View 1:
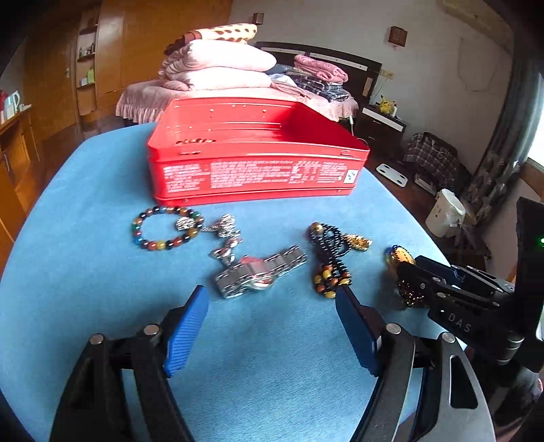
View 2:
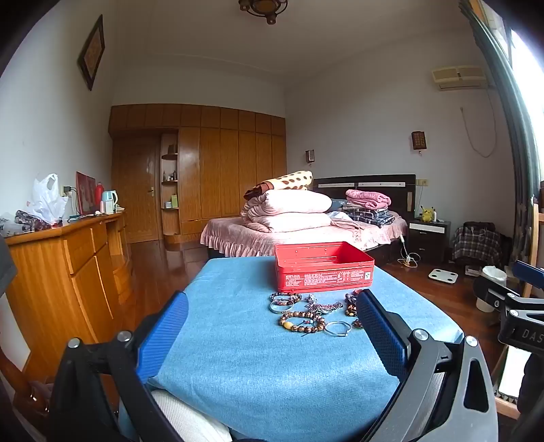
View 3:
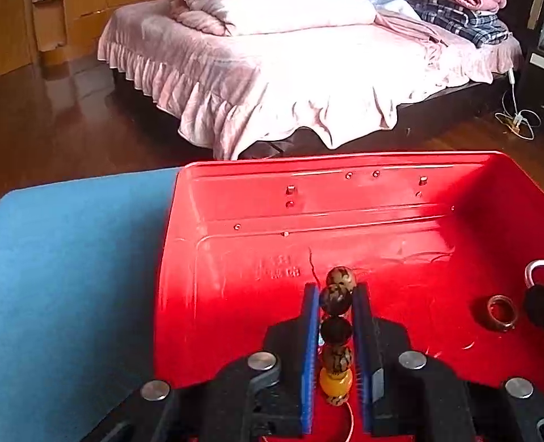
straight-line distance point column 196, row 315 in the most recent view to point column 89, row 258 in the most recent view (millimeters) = 107
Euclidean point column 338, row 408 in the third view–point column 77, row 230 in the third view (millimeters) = 244
